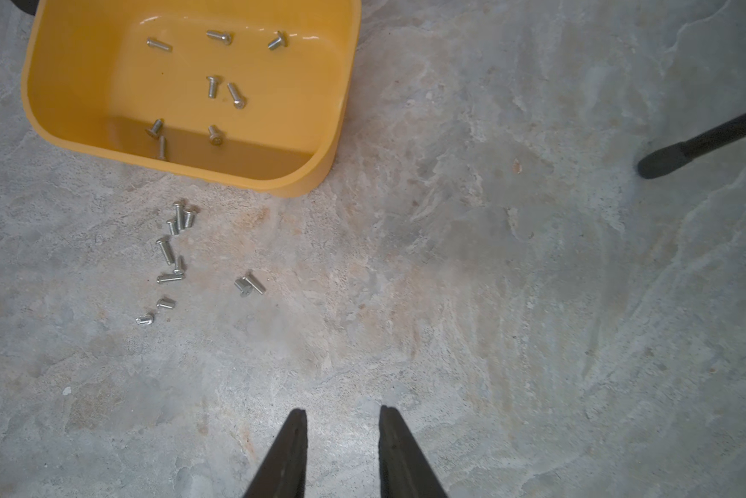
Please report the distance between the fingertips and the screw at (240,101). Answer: 26.2 cm
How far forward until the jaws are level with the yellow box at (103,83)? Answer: 24.5 cm
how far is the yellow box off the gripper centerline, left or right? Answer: 22.7 cm to the left
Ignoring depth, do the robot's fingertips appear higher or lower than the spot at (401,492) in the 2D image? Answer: higher
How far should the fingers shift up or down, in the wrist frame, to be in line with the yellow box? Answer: 10.3 cm up
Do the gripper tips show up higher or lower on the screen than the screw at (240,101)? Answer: lower
